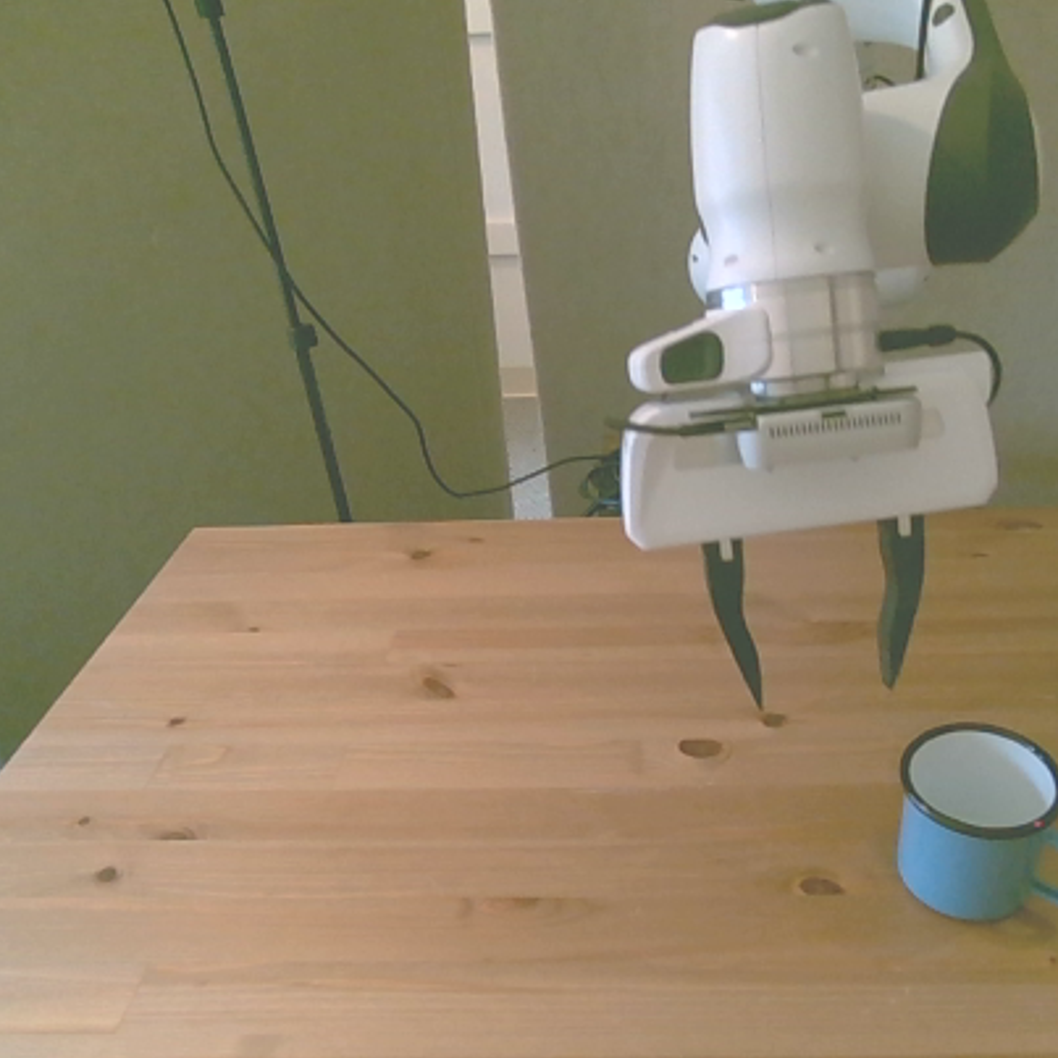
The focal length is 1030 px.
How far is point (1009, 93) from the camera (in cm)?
53.0
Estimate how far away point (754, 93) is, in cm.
47.2
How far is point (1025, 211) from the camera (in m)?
0.549
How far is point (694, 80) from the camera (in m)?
0.497
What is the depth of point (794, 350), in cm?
49.8
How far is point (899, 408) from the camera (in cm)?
53.7
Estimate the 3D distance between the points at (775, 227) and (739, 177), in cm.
2.9
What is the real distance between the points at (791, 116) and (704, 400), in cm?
13.4
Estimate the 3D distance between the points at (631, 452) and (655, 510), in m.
0.033
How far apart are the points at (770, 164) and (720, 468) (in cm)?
14.6
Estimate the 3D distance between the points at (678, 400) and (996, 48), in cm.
27.1
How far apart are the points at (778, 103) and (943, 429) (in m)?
0.180
